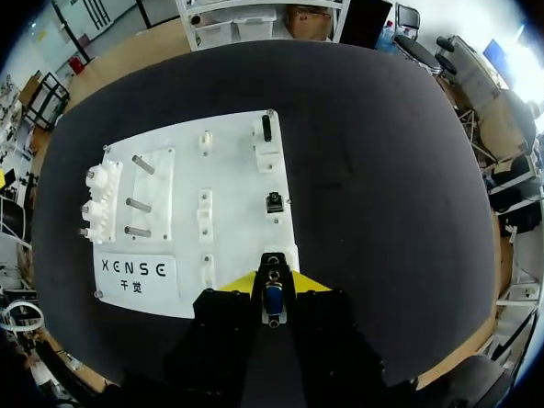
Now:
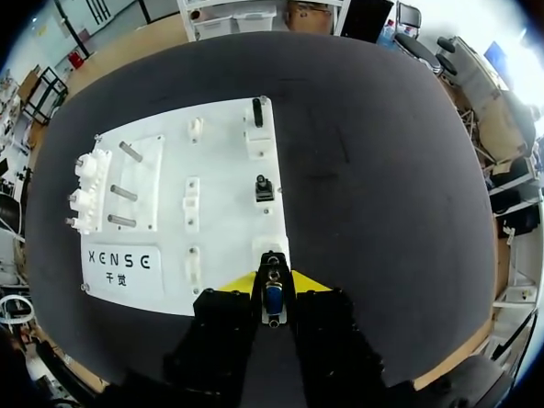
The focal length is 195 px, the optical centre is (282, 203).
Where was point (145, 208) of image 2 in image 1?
[159, 219]
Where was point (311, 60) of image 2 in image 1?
[314, 70]
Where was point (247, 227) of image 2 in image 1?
[259, 236]
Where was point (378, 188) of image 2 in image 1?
[380, 196]
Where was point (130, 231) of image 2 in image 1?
[145, 240]
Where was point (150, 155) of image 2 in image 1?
[162, 167]
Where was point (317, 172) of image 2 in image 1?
[323, 182]
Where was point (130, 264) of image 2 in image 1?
[146, 272]
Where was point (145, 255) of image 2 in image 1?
[161, 263]
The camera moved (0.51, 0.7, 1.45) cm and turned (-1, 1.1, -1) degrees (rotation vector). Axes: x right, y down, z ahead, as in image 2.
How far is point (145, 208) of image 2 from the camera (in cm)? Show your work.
Same point in image 1: (159, 219)
Lens distortion: too large to triangulate
Depth ≈ 17.8 cm
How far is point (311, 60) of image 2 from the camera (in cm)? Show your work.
Same point in image 1: (314, 70)
Lens distortion: too large to triangulate
Depth ≈ 26.5 cm
